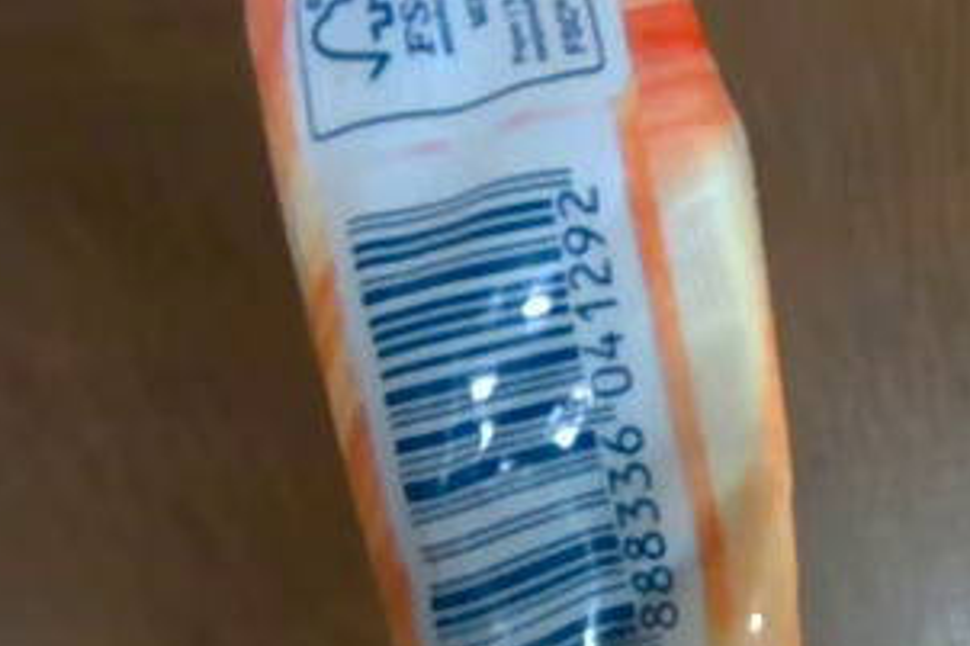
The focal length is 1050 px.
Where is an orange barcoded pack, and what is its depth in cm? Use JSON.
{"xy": [509, 155], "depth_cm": 6.0}
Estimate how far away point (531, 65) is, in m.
0.06
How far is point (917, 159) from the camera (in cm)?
13.4
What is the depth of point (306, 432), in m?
0.11
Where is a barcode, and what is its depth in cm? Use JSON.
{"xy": [496, 412], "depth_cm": 5.9}
